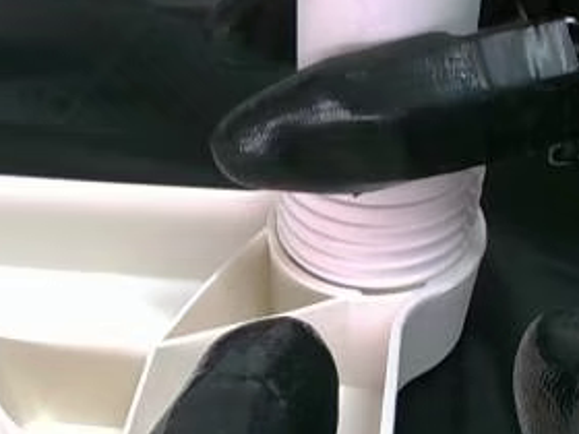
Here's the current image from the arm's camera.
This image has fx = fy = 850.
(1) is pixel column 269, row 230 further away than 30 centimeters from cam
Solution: No
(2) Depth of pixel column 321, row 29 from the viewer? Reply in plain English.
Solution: Looking through the camera, pixel column 321, row 29 is about 16.3 centimeters away.
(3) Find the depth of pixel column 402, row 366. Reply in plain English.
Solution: Pixel column 402, row 366 appears at a camera distance of 19.5 centimeters.
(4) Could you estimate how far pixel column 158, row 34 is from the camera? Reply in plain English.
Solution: From the lens, pixel column 158, row 34 is about 30.6 centimeters away.
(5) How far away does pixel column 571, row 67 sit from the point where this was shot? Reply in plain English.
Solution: The camera is separated from pixel column 571, row 67 by 14.8 centimeters.
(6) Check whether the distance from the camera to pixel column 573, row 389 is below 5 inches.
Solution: Yes
